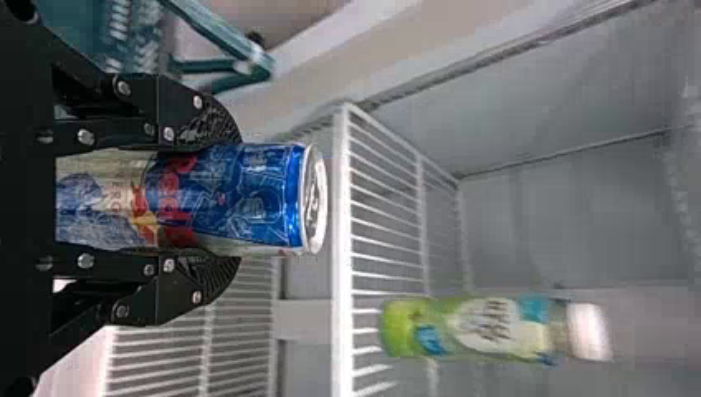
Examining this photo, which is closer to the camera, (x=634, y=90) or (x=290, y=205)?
(x=290, y=205)

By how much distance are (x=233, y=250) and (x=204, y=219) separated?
0.018 m

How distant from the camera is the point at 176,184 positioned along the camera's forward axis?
0.490 ft

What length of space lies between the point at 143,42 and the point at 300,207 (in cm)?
33.0

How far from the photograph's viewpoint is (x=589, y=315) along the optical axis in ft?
0.860

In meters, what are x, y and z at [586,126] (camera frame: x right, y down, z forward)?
(0.289, -0.088, 0.447)

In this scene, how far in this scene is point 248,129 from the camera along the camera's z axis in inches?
17.03

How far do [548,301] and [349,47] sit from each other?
0.871 ft

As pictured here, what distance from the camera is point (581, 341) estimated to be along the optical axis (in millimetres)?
257

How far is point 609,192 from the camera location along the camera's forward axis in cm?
50.6

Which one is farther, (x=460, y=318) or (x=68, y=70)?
(x=460, y=318)

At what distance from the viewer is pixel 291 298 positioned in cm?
83.5

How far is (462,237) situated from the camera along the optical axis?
609 mm

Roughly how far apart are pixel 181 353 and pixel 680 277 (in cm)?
77.2

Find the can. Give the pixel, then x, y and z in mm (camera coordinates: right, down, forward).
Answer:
(248, 197), at (-44, 0, 149)

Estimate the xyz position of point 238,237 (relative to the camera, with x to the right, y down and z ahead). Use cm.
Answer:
(-4.9, 1.7, 14.9)

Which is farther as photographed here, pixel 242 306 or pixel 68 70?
pixel 242 306

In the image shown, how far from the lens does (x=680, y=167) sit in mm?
402
